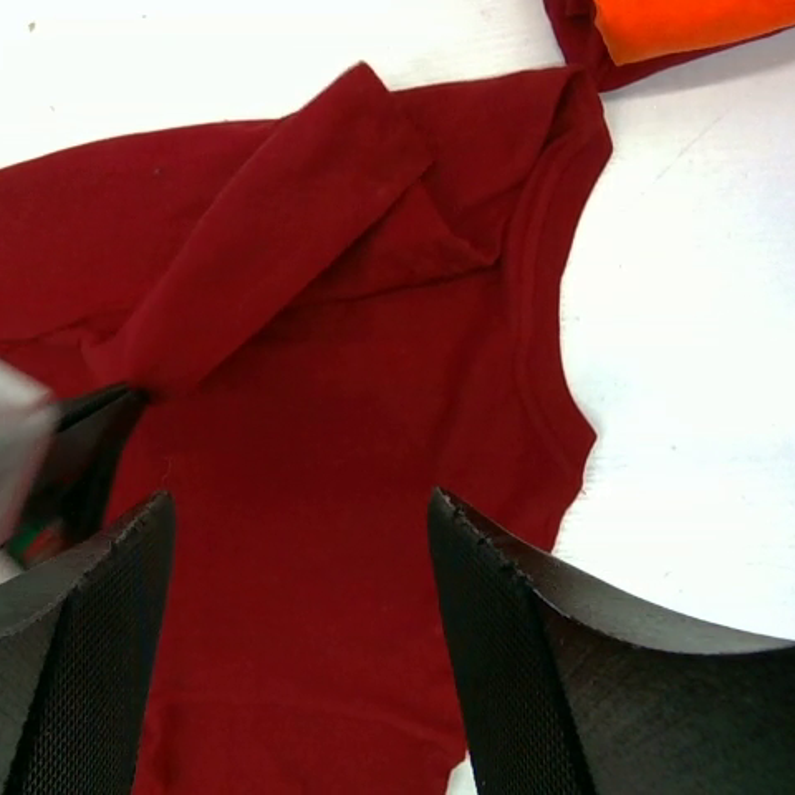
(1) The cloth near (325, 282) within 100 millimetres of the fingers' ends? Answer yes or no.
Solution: No
